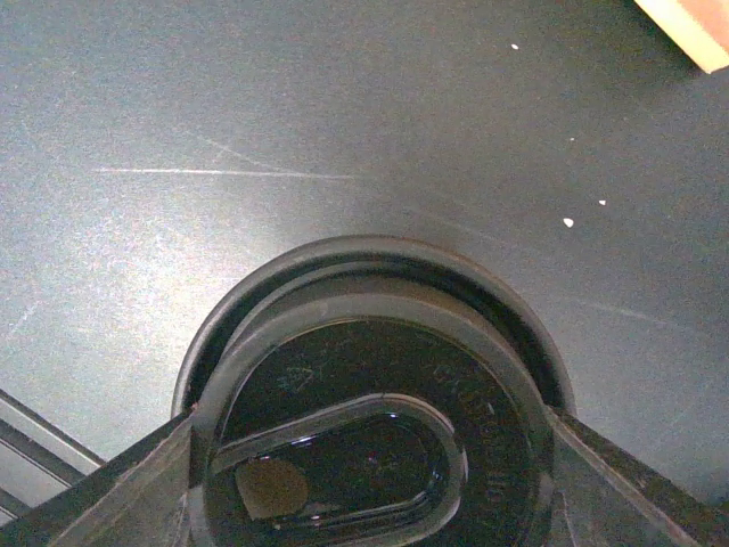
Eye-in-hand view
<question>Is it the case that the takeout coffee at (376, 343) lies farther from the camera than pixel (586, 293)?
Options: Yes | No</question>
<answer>No</answer>
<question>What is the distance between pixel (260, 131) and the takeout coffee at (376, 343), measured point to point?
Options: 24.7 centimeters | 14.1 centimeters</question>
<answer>14.1 centimeters</answer>
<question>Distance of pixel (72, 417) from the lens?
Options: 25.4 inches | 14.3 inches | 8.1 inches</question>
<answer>8.1 inches</answer>
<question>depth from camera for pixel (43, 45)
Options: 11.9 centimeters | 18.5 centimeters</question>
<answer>18.5 centimeters</answer>
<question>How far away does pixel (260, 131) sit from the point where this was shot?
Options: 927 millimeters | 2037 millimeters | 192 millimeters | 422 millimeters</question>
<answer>192 millimeters</answer>
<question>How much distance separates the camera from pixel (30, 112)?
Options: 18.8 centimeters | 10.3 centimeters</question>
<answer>18.8 centimeters</answer>
